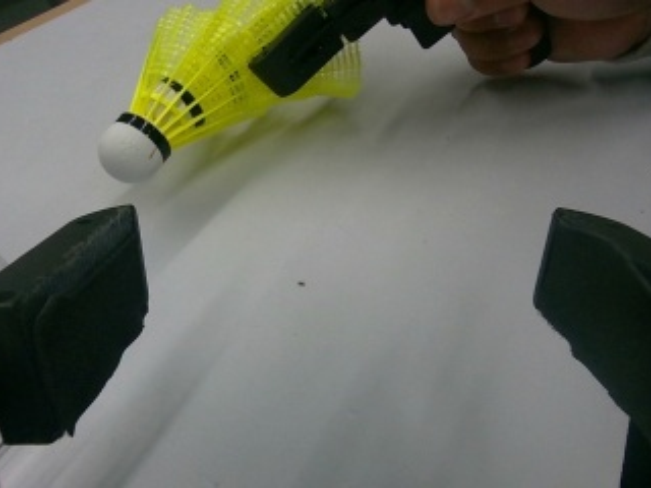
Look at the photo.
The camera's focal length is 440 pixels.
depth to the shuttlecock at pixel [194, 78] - 195 millimetres.
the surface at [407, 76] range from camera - 279 millimetres.
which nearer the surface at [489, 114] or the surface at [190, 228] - The surface at [190, 228].
